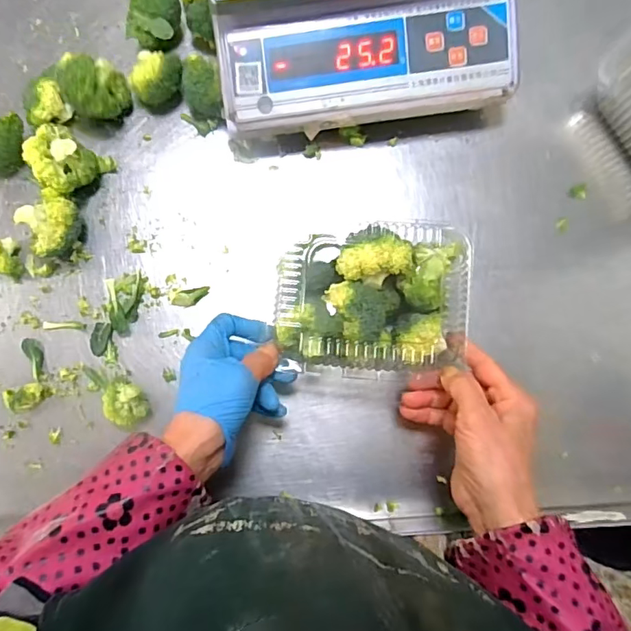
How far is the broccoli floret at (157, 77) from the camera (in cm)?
52.9
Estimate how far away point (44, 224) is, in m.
0.48
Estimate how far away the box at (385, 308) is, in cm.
44.5
